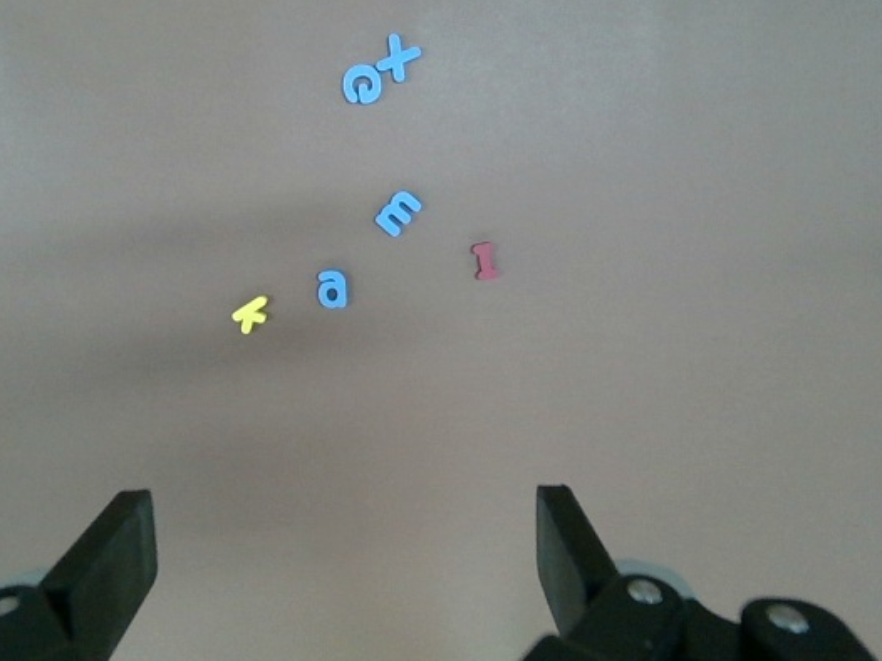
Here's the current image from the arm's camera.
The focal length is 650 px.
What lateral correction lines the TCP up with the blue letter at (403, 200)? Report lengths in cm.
Right 2.6 centimeters.
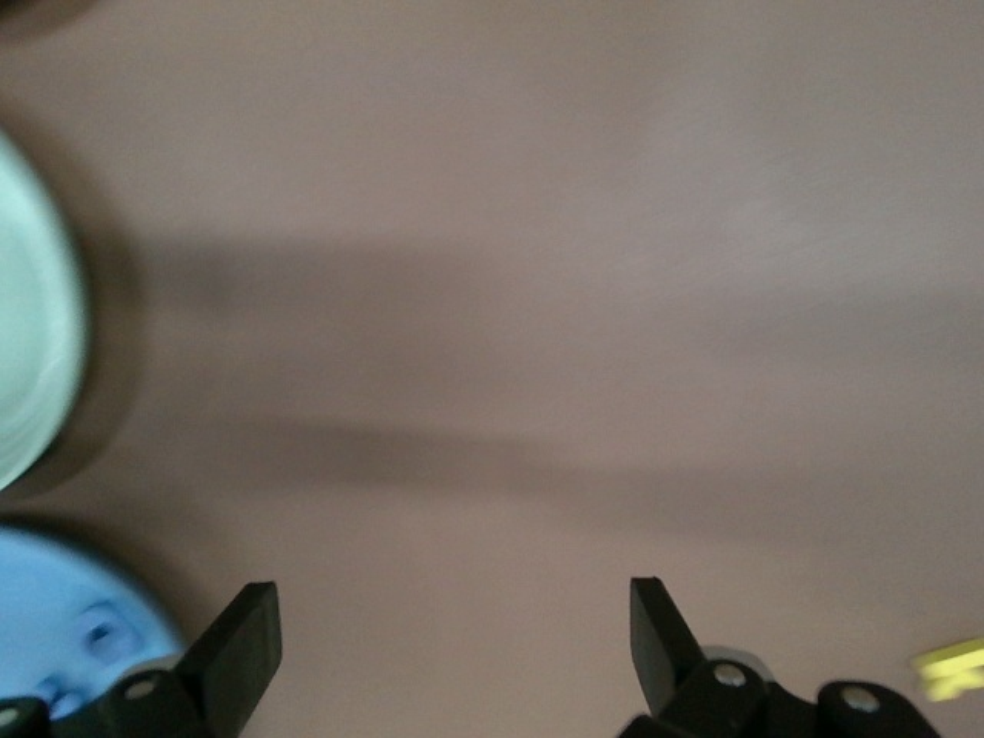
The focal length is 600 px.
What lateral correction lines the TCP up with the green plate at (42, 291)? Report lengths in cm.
Left 18.9 centimeters.
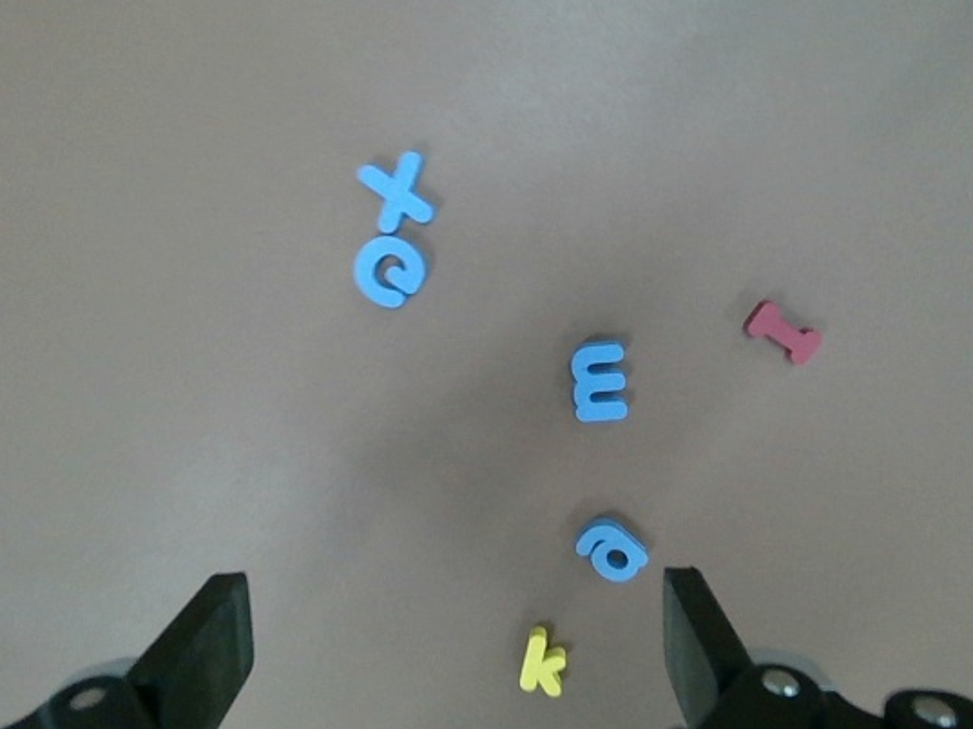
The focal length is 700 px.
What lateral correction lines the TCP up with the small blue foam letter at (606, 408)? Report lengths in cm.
Right 6.0 centimeters.
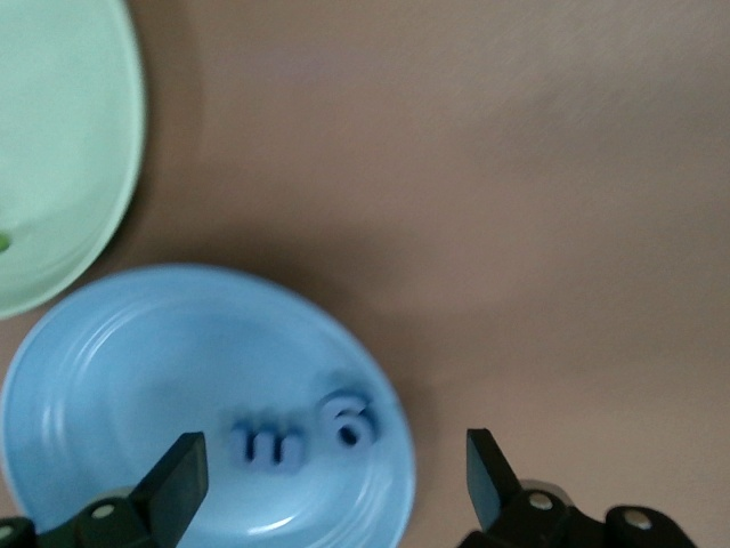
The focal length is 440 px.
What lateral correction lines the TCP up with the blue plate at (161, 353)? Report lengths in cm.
Left 9.2 centimeters.
